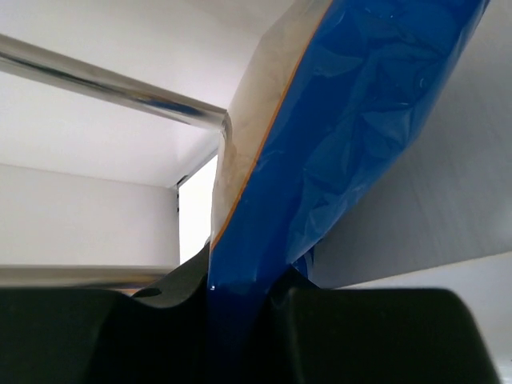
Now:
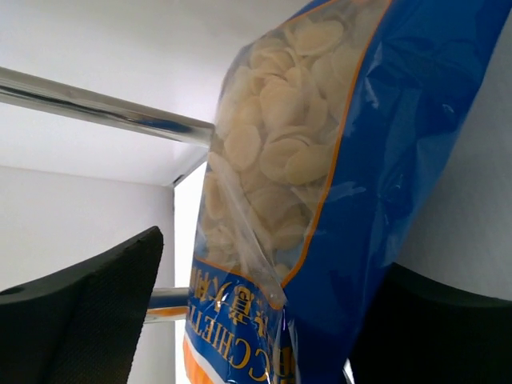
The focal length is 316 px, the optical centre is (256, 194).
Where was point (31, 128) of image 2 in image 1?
[41, 123]
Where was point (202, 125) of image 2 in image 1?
[213, 109]
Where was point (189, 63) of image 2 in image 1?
[202, 53]
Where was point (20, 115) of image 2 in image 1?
[32, 109]
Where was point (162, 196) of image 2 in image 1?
[166, 198]
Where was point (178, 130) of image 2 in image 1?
[191, 112]
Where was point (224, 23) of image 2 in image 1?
[238, 11]
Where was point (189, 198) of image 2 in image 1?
[194, 195]
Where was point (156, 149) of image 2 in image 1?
[162, 146]
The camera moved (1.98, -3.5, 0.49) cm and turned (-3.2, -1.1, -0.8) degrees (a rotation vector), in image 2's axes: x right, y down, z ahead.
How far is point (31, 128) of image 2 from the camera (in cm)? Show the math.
Same point in image 1: (41, 123)
Lens distortion: small
With the camera's turn undone = (41, 123) rotated by (3.2, 1.1, 0.8) degrees = (48, 102)
Parallax in y = 102 - 128 = -26 px
Pixels from centre = 102 - 194 = -92 px
Depth = (focal length * move down - pixels from centre * move ahead) / parallax = (316 * (-3.5) - (-92) * 0.49) / (-26) = (-1106 - (-45.08)) / (-26) = -1060.92 / (-26) = 40.8 cm
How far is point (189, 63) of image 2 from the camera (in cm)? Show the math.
Same point in image 1: (202, 53)
Lens distortion: small
With the camera's turn undone = (202, 53) rotated by (3.2, 1.1, 0.8) degrees = (209, 31)
Parallax in y = 31 - 63 = -32 px
Pixels from centre = 31 - 194 = -163 px
Depth = (focal length * move down - pixels from centre * move ahead) / parallax = (316 * (-3.5) - (-163) * 0.49) / (-32) = (-1106 - (-79.87)) / (-32) = -1026.13 / (-32) = 32.1 cm
